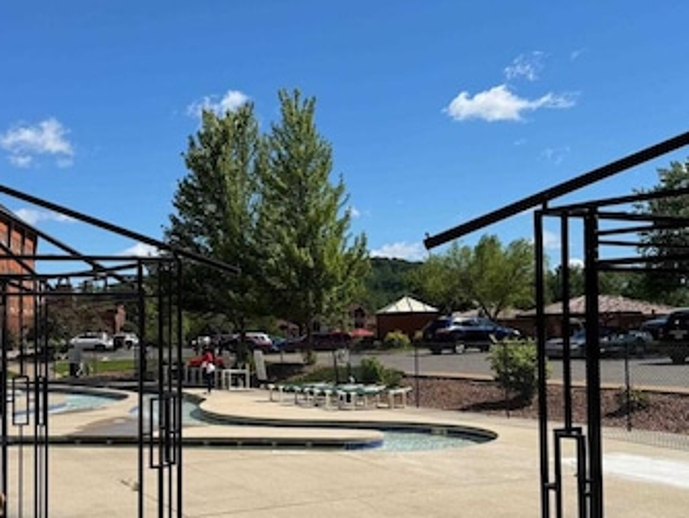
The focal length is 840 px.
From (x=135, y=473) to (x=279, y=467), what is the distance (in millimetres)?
2190

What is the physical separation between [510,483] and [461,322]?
4070cm

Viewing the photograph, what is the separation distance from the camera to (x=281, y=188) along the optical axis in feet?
105

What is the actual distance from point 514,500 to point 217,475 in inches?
168

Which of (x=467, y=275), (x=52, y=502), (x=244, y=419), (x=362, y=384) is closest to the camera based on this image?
(x=52, y=502)

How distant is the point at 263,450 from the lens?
14.9 metres

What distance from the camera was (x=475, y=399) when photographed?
23.1 metres

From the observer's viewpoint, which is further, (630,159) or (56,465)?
(56,465)

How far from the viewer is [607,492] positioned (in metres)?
10.7

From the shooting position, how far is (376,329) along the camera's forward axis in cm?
7053

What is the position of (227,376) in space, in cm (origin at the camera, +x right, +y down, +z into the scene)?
(-404, 407, 2862)

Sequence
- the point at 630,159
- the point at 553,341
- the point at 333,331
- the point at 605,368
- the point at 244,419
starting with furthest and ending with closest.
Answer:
1. the point at 333,331
2. the point at 553,341
3. the point at 605,368
4. the point at 244,419
5. the point at 630,159

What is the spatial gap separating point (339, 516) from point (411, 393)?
53.3ft

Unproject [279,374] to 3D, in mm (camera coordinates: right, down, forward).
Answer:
(-2511, 4430, 31885)

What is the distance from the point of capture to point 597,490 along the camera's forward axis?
343cm

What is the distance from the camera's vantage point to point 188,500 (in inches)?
397

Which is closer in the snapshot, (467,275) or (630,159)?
(630,159)

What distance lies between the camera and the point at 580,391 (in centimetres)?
2192

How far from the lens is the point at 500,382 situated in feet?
72.5

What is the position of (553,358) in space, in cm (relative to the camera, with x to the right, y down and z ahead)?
(721, 350, 3032)

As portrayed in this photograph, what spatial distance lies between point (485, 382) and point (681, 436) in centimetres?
873

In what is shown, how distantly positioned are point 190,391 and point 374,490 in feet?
57.8
